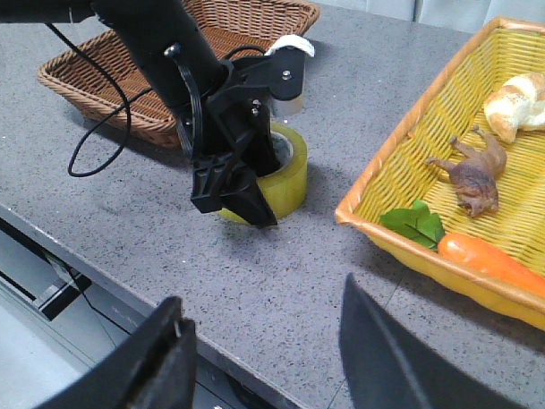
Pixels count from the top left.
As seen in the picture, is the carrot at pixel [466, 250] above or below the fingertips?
above
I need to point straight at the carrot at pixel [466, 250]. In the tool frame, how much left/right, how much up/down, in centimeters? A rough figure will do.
16 to the right, 8 down
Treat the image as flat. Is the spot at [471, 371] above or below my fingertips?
below
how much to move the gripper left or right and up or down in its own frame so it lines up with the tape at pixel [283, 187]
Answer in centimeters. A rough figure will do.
2 to the right, 6 down
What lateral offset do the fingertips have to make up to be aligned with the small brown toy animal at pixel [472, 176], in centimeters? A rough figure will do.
19 to the right
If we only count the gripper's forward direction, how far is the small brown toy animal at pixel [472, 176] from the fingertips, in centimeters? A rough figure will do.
30
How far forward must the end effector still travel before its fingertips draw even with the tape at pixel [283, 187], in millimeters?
301
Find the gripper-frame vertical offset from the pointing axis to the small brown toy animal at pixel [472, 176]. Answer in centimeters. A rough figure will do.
5 down
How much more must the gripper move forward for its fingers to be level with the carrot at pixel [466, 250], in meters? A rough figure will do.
0.22
